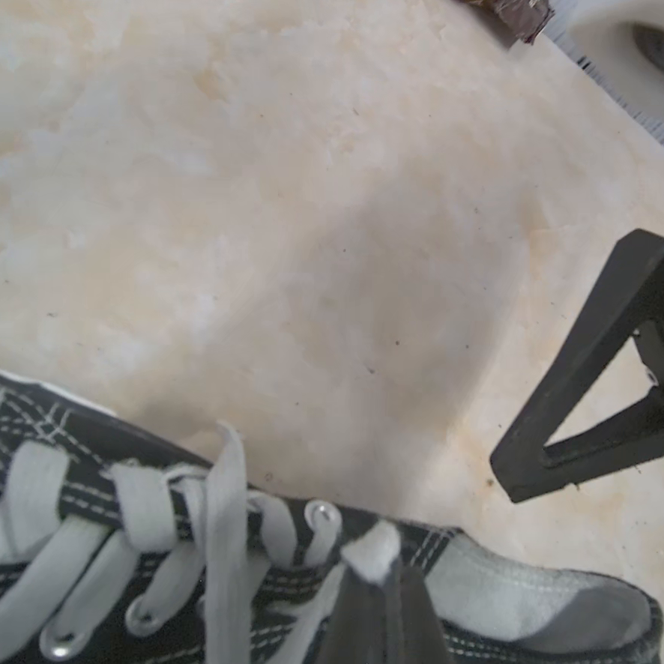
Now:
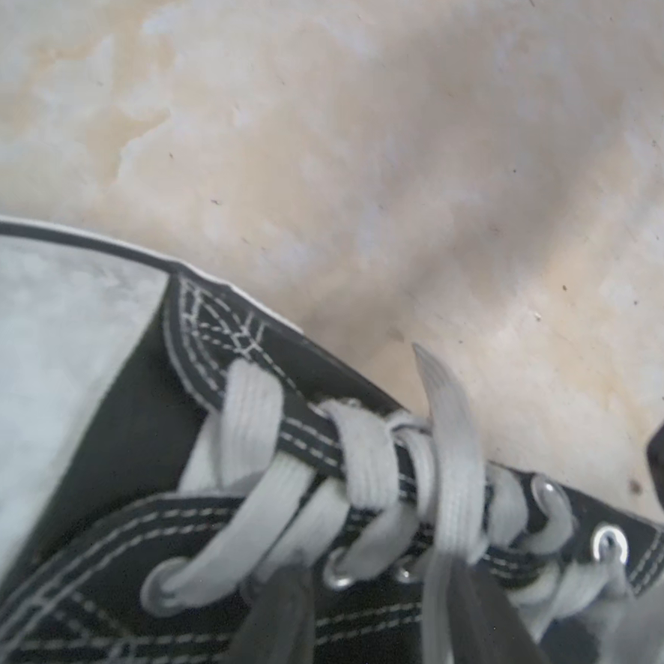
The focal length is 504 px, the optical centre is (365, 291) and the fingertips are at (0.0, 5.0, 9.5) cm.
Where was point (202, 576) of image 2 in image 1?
out of view
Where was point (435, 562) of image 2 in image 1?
[209, 587]
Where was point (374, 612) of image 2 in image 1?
[188, 649]
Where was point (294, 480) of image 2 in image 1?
[84, 537]
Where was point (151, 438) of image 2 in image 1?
out of view
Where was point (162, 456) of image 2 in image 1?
out of view
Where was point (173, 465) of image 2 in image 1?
out of view
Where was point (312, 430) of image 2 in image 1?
[93, 490]
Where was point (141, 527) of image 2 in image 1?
out of view
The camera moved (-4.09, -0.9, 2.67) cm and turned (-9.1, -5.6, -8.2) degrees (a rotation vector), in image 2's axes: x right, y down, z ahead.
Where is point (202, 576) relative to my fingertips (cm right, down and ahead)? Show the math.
In image 1: out of view, so can't triangulate
Estimated depth: about 7.8 cm
Right of the camera: about -2.5 cm
Down from the camera: about 4.1 cm
From the fingertips = (right, down, depth) - fingertips = (-2.5, 4.1, 7.8) - (0.0, 5.0, 9.5) = (-2.5, -0.9, -1.7) cm
If I closed now, would that point be between the fingertips? maybe
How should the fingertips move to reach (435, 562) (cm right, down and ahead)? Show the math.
In image 1: (209, 587)
Lens distortion: small
With the camera's turn undone = (209, 587) rotated by (9.1, 5.6, 8.2) degrees = (239, 463)
Disparity in x = 239 - 435 = -196 px
Pixels from centre = 239 - 365 = -126 px
Depth = (focal length * move right - pixels from centre * move ahead) / disparity = (504 * (-4.09) - (-126) * 2.67) / (-196) = (-2061.36 - (-336.42)) / (-196) = -1724.94 / (-196) = 8.8 cm
Right of the camera: about 1.2 cm
Down from the camera: about 4.4 cm
From the fingertips = (right, down, depth) - fingertips = (1.2, 4.4, 8.8) - (0.0, 5.0, 9.5) = (1.2, -0.6, -0.7) cm
If I closed now, would that point be between the fingertips? yes
